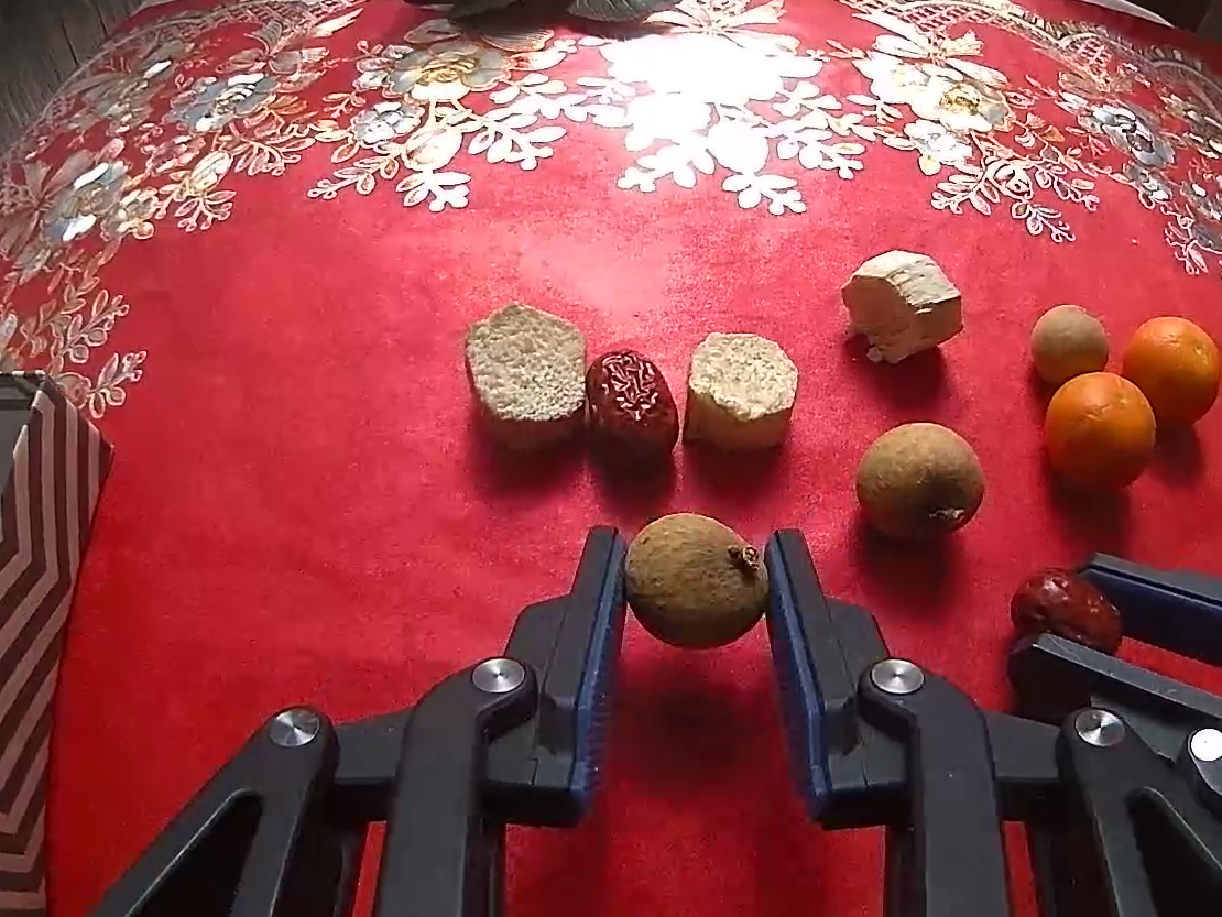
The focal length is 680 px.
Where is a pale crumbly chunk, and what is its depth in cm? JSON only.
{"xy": [740, 379], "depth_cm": 15.5}
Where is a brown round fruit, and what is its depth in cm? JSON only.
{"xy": [697, 582], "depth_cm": 10.8}
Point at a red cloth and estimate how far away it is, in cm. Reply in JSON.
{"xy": [238, 239], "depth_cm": 18.7}
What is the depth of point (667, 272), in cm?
19.1
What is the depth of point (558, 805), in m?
0.067
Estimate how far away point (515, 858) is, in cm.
10.5
